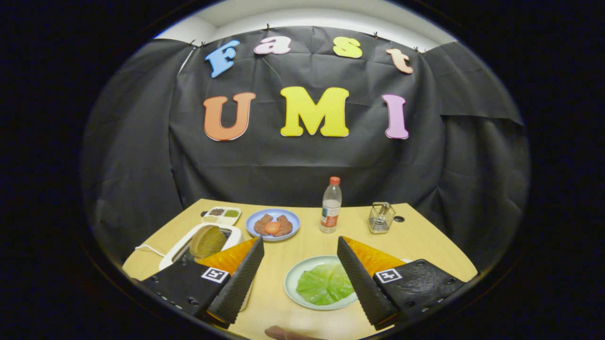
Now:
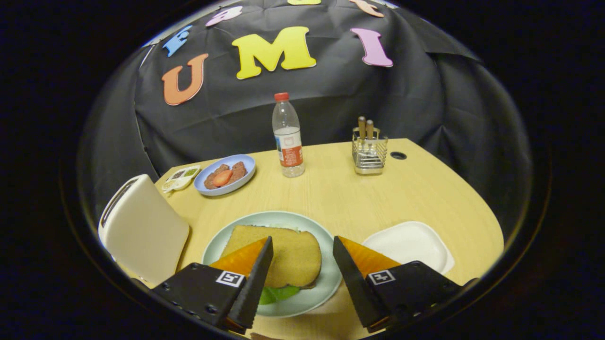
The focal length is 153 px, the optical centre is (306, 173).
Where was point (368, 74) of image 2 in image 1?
[387, 146]
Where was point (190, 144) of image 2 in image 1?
[224, 183]
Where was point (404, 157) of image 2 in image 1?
[403, 220]
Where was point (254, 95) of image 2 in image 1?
[294, 155]
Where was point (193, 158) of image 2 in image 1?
[225, 196]
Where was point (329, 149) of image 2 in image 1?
[349, 211]
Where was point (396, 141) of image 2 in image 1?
[398, 206]
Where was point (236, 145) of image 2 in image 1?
[270, 195]
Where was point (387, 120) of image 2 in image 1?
[393, 185]
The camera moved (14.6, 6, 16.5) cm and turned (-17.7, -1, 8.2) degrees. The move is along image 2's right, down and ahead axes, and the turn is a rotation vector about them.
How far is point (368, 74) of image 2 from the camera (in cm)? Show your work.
In image 1: (387, 146)
Lens distortion: too large to triangulate
Depth ≈ 51.7 cm
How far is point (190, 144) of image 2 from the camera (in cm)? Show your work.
In image 1: (224, 183)
Lens distortion: too large to triangulate
Depth ≈ 60.8 cm
